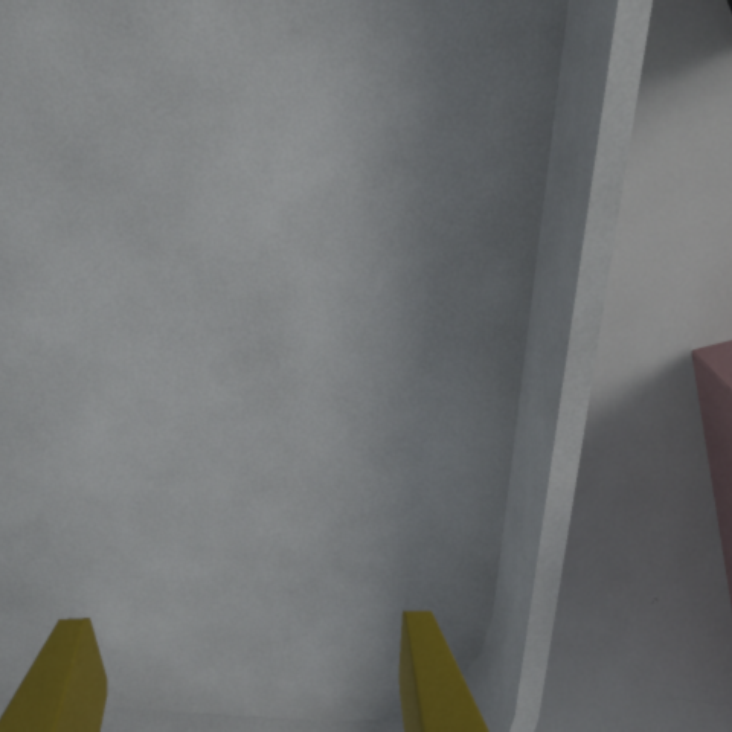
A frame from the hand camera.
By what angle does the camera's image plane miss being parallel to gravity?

68 degrees

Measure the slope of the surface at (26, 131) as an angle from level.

0 degrees

